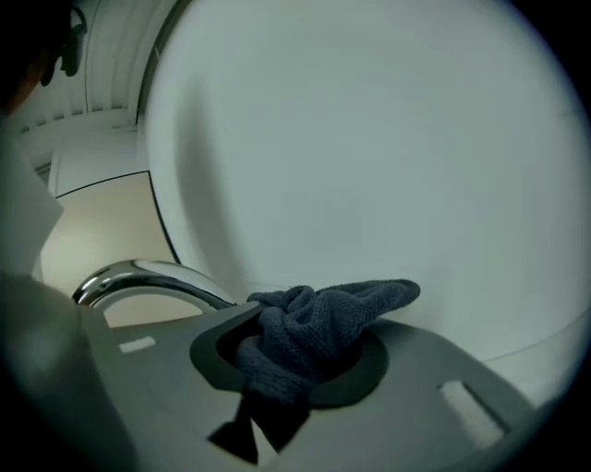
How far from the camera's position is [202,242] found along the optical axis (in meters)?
0.304

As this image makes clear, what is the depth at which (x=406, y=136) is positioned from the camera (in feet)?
0.196

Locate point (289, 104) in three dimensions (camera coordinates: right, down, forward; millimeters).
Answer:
(-3, -107, 90)

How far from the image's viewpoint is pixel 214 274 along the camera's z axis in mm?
331

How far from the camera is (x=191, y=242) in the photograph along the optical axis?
1.224ft

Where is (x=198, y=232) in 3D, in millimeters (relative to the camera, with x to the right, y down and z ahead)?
(-232, -3, 304)

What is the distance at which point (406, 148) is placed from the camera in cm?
6.3

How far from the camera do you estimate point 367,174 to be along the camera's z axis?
84 mm

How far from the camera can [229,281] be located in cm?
28.4

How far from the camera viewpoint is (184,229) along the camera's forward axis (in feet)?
1.262

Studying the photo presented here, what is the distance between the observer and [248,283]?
0.754ft
